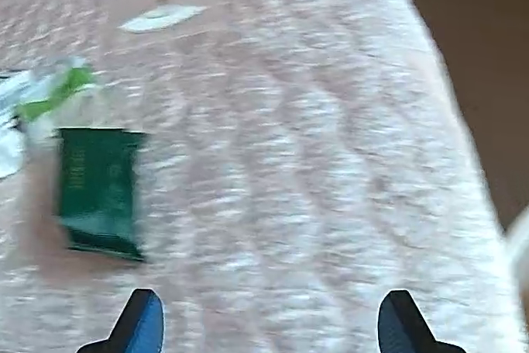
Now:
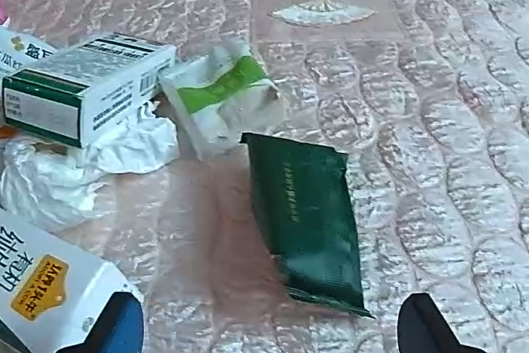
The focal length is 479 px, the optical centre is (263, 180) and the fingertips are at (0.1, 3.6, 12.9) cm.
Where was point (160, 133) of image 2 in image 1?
[9, 142]
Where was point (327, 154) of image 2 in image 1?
[121, 134]
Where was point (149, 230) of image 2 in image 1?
[4, 220]
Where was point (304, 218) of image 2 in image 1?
[86, 187]
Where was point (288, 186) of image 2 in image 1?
[77, 164]
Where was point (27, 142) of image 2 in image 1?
out of view
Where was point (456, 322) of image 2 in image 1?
[226, 259]
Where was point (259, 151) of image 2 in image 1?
[67, 141]
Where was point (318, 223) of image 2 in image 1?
[98, 190]
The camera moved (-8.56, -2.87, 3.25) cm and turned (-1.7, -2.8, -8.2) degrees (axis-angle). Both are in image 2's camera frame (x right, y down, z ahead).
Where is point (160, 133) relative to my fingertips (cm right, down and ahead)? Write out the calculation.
In image 1: (9, 142)
Lens distortion: too large to triangulate
Depth ~ 23.4 cm
Right of the camera = (x - centre x) * depth / focal length = (160 - 263) * 23.4 / 479 = -5.0 cm
Down from the camera = (y - centre y) * depth / focal length = (133 - 180) * 23.4 / 479 = -2.3 cm
From the fingertips = (right, down, depth) - fingertips = (-5.0, -2.3, 23.4) - (0.1, 3.6, 12.9) = (-5.1, -5.9, 10.5) cm
If I closed now, would that point be between the fingertips? no
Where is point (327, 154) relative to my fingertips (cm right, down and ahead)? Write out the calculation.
In image 1: (121, 134)
Lens distortion: small
With the camera's turn undone = (121, 134) rotated by (1.7, 2.8, 8.2) degrees = (154, 102)
Shift in x = 154 - 327 = -173 px
Pixels from centre = 154 - 263 = -109 px
Depth = (focal length * move right - pixels from centre * move ahead) / shift = (479 * (-8.56) - (-109) * 3.25) / (-173) = (-4100.24 - (-354.25)) / (-173) = -3745.99 / (-173) = 21.7 cm
Right of the camera = (x - centre x) * depth / focal length = (327 - 263) * 21.7 / 479 = 2.9 cm
Down from the camera = (y - centre y) * depth / focal length = (154 - 180) * 21.7 / 479 = -1.2 cm
From the fingertips = (right, down, depth) - fingertips = (2.9, -1.2, 21.7) - (0.1, 3.6, 12.9) = (2.8, -4.8, 8.8) cm
If I closed now, would that point be between the fingertips? no
